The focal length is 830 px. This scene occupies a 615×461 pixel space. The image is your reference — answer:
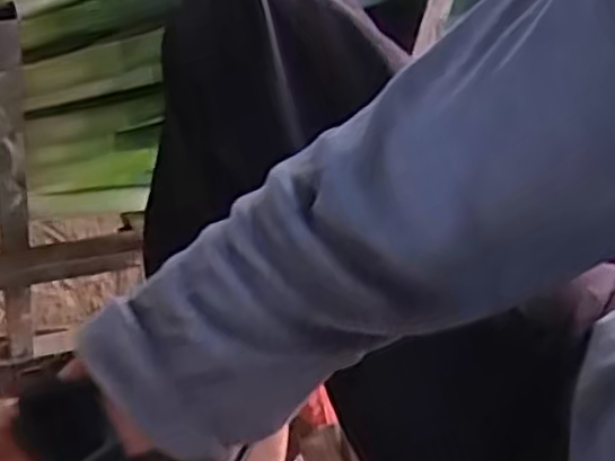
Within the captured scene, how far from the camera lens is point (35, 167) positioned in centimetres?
69.6

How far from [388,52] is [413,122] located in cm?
24.1

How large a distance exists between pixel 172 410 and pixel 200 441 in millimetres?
22

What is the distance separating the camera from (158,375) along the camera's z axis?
348mm

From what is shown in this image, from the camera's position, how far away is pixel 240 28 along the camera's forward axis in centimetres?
57.1

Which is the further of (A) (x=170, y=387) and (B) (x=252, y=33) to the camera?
(B) (x=252, y=33)

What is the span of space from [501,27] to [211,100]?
1.109 ft

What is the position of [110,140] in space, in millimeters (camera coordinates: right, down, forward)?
(-171, -78, 697)

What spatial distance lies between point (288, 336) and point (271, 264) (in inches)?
1.28

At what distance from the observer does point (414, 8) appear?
677mm

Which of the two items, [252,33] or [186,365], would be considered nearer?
[186,365]

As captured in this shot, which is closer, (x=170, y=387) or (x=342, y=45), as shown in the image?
(x=170, y=387)

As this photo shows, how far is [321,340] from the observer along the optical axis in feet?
1.192

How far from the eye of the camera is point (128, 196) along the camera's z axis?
0.773 meters

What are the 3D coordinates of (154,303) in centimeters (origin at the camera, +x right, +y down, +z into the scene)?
(-6.8, 3.2, 36.0)

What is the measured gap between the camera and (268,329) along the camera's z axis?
357 millimetres

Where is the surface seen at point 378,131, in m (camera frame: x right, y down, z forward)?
(0.029, -0.042, 0.354)

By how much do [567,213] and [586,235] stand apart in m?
0.014

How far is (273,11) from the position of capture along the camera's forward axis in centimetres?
51.2

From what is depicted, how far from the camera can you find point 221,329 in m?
0.354
